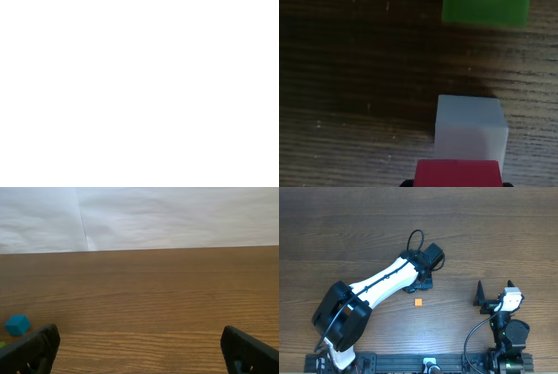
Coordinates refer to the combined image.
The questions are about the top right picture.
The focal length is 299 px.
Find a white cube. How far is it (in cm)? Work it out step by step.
Position in the image: (472, 131)
Endpoints: (435, 126), (508, 136)
Apparent size = sqrt((508 - 435)^2 + (136 - 126)^2) = 74 px
Physical size ≈ 2.6 cm
Depth = focal length * physical size / apparent size = 299 * 2.6 / 74 = 10.5 cm
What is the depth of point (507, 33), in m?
0.117
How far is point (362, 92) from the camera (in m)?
0.125
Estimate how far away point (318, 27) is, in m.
0.116
